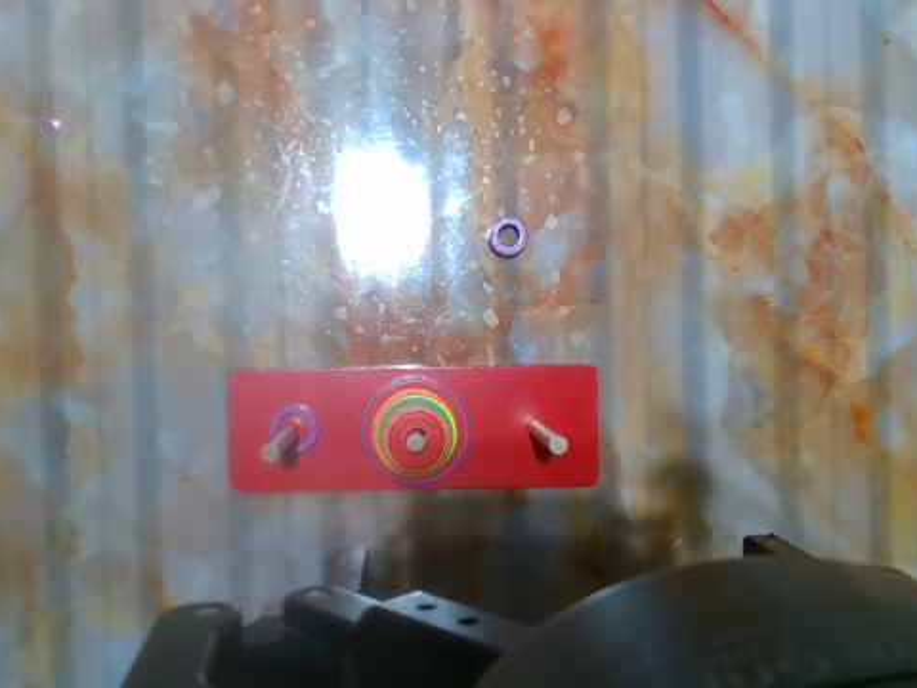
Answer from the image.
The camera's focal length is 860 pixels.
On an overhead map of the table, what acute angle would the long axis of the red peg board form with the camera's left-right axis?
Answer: approximately 1°
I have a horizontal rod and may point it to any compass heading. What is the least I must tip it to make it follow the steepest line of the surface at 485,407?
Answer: approximately 5°
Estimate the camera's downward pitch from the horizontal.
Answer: approximately 87°
